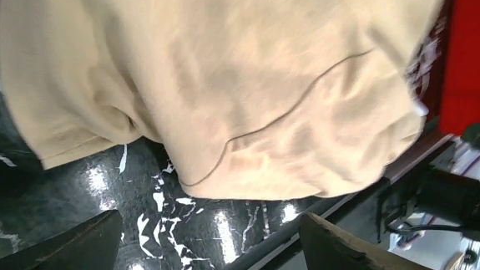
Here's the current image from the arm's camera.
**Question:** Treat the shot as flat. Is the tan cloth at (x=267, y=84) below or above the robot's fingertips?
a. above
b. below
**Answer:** a

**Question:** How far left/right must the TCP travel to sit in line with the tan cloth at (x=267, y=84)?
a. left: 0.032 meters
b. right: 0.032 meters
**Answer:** b

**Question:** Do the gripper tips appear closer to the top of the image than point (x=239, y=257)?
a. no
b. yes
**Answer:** b

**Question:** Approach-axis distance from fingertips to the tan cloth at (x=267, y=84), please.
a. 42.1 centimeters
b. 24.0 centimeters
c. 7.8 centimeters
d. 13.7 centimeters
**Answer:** c

